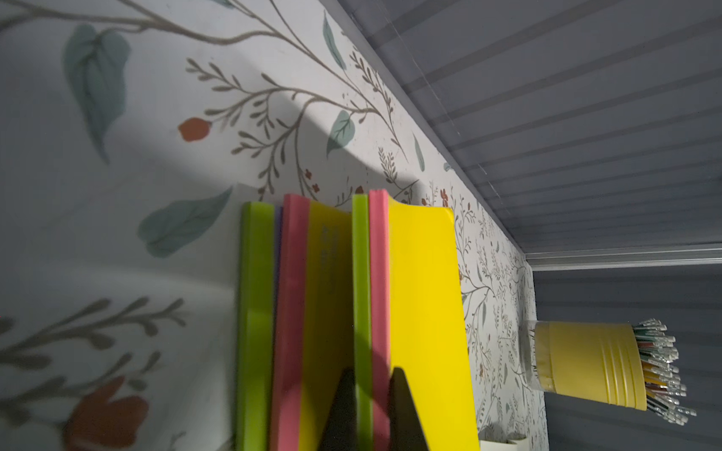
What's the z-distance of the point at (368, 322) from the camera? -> It's roughly 8.5 cm from the lens.
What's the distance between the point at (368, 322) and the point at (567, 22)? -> Best guess: 24.9 cm.
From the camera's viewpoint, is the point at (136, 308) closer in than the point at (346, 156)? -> Yes
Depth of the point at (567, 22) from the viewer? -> The depth is 19.9 cm.
